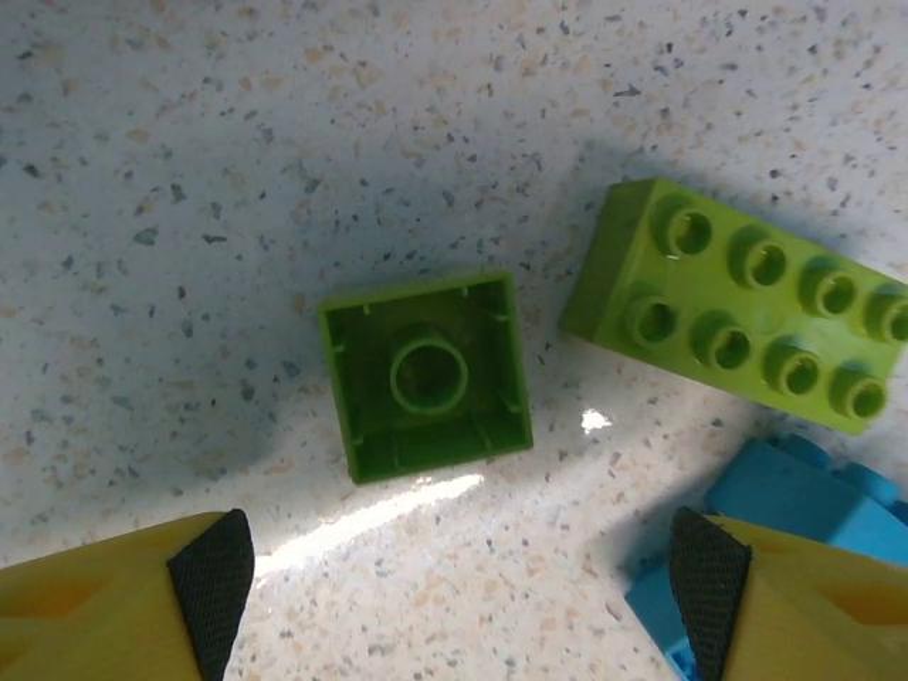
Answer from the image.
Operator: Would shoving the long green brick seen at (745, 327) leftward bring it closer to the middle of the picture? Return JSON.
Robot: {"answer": "yes"}
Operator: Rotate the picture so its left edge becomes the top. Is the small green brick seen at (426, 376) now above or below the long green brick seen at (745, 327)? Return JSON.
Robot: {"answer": "above"}
